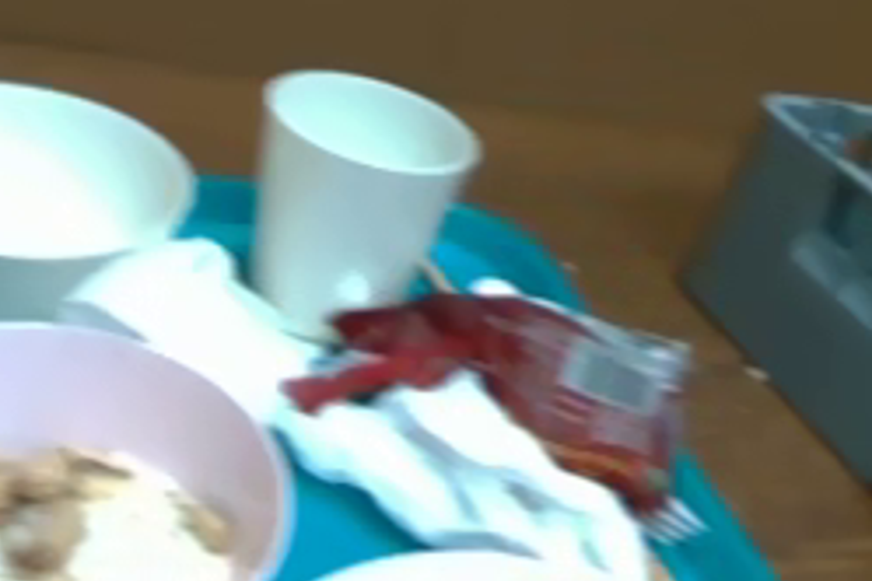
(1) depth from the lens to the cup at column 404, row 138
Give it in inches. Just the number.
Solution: 17.4
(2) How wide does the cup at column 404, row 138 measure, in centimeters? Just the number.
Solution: 6.5
